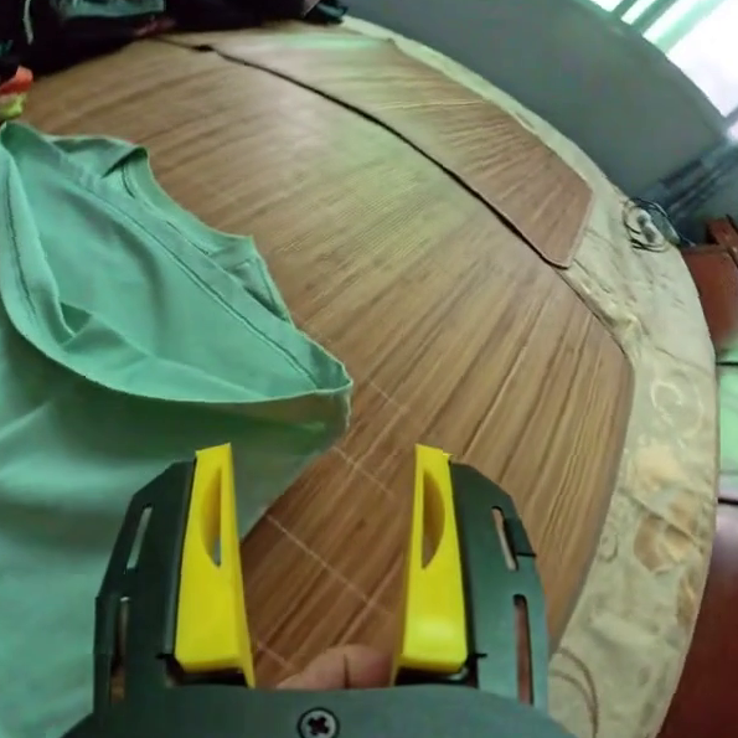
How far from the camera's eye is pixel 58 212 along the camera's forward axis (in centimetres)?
24.8

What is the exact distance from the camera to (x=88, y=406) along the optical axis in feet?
0.612

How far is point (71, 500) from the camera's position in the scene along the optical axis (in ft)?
0.509

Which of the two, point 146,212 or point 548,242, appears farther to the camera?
point 548,242

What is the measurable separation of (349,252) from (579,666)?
0.495 metres

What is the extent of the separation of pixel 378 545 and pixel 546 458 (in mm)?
214

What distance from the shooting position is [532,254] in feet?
1.665

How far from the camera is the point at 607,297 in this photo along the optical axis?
1.866ft

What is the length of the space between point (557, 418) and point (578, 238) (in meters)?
0.459

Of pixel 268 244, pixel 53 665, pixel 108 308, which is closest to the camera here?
pixel 53 665

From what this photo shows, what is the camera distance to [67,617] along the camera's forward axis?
0.120m

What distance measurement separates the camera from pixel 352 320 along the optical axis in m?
0.319

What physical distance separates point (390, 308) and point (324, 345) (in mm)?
86

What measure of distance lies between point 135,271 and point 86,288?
0.044m

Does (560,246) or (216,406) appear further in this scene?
(560,246)

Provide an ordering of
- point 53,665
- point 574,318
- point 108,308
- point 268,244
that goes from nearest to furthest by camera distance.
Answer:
1. point 53,665
2. point 108,308
3. point 268,244
4. point 574,318

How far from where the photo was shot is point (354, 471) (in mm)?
253

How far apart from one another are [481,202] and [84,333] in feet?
1.773

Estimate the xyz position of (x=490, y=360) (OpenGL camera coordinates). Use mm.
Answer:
(129, 13, -367)

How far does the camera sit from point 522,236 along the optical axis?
1.711 feet

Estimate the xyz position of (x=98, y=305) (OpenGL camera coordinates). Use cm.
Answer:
(-20.4, 6.3, -22.2)

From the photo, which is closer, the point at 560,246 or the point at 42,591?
the point at 42,591

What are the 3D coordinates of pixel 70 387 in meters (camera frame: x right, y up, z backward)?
(-0.205, 0.001, -0.187)
